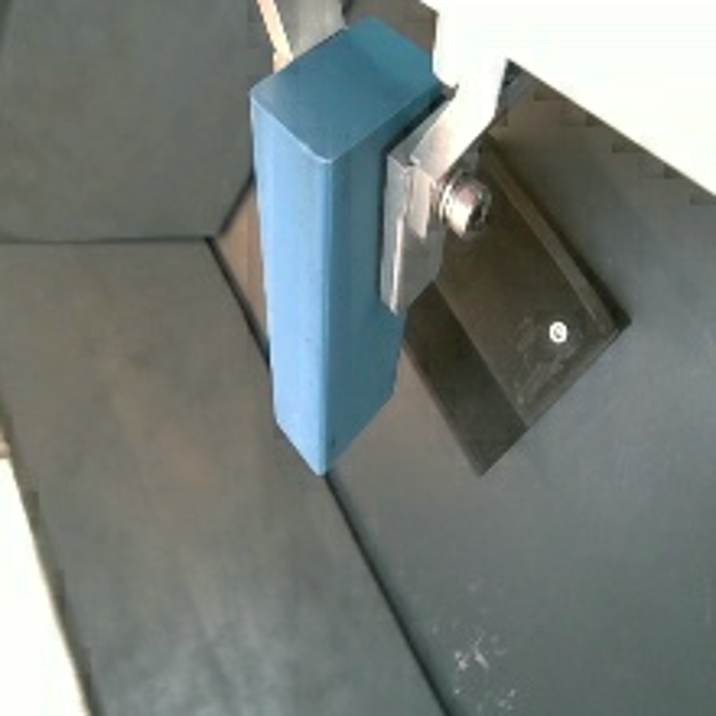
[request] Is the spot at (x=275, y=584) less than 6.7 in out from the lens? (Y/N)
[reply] N
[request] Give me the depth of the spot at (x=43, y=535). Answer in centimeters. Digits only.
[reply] 38.1
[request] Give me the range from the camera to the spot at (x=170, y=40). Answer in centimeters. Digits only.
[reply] 38.1
